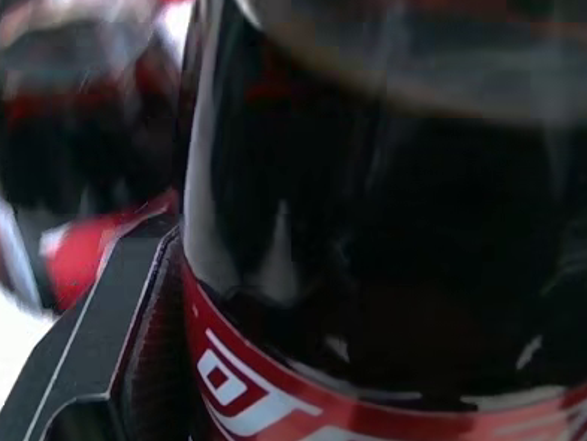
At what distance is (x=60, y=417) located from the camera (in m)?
0.056

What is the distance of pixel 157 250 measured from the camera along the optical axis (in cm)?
7.1

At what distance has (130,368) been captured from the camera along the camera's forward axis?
0.059m

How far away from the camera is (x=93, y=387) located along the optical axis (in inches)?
2.24

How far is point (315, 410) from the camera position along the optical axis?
56mm

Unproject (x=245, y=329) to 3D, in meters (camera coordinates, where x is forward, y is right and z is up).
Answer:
(0.057, -0.005, -0.010)

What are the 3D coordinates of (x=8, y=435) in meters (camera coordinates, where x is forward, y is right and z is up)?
(0.055, -0.026, -0.020)

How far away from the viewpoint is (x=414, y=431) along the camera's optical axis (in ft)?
0.180

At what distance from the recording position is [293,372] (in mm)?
56

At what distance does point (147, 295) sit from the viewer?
2.58 inches

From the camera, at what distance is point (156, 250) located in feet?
0.233

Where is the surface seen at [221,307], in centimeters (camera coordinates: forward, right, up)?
(5.8, -0.7, -0.8)

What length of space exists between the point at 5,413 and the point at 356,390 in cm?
3.3
